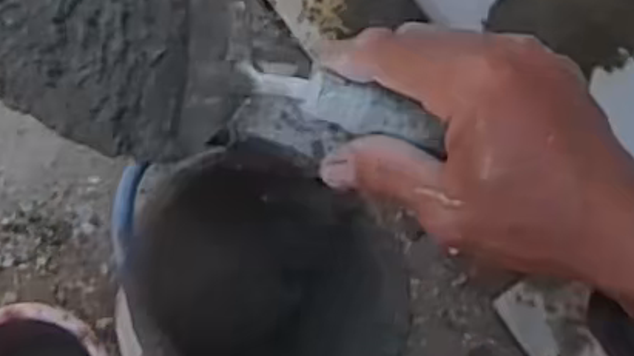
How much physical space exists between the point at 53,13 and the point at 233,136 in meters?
0.429

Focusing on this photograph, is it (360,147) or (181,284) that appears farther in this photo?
(181,284)

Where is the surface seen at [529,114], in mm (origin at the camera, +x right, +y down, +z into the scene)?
(83, -25, 347)

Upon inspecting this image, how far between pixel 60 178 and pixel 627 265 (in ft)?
4.439

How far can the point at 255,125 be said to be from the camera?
2.604ft

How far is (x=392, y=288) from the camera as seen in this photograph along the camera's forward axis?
2.884 feet

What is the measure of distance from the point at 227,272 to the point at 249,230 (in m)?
0.050

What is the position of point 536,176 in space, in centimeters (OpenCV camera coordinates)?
(8.6, -0.1, 34.9)

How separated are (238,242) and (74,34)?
546 mm

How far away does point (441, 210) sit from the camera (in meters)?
0.368

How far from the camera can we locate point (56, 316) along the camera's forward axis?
4.387ft

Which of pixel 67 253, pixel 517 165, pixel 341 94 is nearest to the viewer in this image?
pixel 517 165

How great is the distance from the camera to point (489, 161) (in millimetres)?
353

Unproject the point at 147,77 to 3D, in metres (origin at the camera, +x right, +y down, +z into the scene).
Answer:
(-0.075, -0.044, 0.389)

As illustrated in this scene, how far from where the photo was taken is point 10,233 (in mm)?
1563

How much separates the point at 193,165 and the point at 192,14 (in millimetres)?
391

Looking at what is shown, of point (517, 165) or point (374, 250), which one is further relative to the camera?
point (374, 250)

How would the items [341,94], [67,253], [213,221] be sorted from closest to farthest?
[341,94] → [213,221] → [67,253]

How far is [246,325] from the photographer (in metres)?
0.917

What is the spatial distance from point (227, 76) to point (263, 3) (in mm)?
1288

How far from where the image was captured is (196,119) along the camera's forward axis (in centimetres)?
40.8

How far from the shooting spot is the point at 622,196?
35.8 cm

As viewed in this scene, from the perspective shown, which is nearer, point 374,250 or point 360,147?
point 360,147
